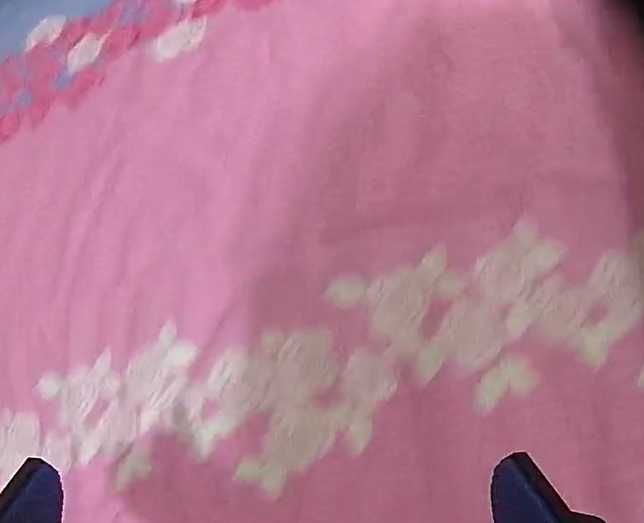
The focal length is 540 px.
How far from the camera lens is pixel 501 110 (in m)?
0.212

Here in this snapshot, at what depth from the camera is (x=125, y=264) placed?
0.238 m

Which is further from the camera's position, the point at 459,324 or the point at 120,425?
the point at 120,425

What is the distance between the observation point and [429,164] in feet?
0.693

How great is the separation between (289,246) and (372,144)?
0.055m

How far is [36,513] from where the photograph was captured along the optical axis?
0.294ft

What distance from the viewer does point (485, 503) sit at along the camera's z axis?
0.156m

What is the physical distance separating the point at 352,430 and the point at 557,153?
13.1 centimetres

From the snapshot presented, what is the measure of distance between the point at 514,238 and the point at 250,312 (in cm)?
10.3

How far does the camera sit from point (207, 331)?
21.1 cm

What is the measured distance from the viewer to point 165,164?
10.05 inches

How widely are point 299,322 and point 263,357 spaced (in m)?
0.019

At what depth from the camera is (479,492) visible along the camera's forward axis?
0.158 meters

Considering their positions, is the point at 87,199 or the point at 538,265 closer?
the point at 538,265

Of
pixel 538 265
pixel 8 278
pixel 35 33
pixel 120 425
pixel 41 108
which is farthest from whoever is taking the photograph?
pixel 35 33

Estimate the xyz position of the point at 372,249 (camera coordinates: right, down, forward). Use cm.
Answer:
(1.9, -0.5, 20.4)

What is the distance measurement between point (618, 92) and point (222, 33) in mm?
207

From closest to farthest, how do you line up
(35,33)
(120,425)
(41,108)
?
(120,425) → (41,108) → (35,33)

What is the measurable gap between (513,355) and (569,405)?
2.6 centimetres

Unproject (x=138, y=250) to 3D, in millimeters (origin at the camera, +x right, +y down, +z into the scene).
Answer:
(-83, -6, 239)

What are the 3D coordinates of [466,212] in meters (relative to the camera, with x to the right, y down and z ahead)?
(0.054, -0.019, 0.199)

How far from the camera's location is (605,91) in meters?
0.201

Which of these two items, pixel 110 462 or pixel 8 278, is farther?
pixel 8 278
